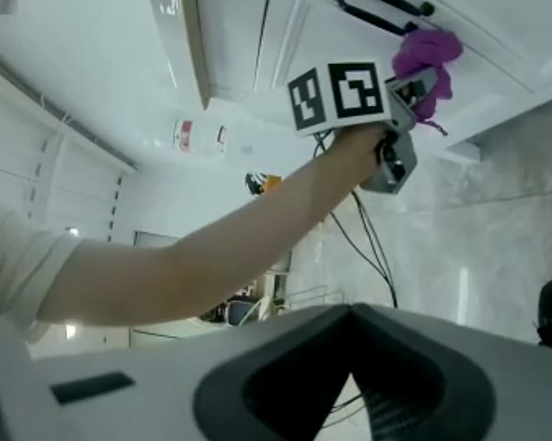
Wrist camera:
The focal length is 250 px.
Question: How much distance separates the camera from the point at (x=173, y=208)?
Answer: 4.017 m

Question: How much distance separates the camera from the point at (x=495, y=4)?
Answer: 0.137 m

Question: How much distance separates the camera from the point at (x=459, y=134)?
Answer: 0.439 m

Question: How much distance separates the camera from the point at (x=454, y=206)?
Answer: 0.651 m

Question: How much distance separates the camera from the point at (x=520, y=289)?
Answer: 0.402 m

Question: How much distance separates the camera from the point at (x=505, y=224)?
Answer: 0.459 m

